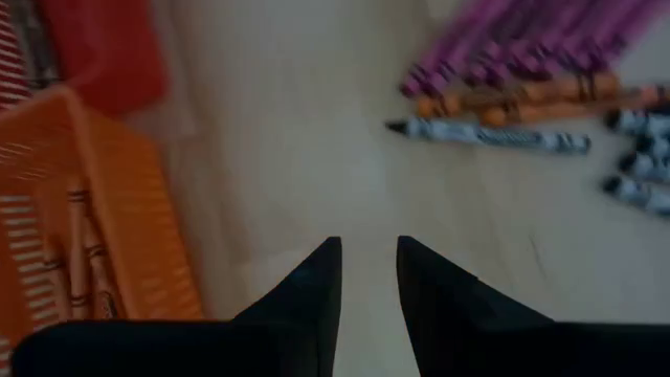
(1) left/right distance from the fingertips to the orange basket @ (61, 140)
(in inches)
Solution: left by 5.9 inches
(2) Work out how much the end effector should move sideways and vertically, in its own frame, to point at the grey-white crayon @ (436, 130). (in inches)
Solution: right by 1.5 inches and up by 1.0 inches
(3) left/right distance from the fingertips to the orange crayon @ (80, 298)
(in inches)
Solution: left by 6.3 inches
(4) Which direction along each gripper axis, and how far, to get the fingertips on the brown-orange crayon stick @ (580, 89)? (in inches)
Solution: right by 3.8 inches, up by 1.8 inches and forward by 2.3 inches
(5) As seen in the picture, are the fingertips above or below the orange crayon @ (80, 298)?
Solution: above
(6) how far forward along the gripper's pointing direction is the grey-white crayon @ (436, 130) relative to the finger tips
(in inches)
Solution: roughly 2.7 inches
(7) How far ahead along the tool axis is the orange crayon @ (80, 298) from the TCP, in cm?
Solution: roughly 6.5 centimeters
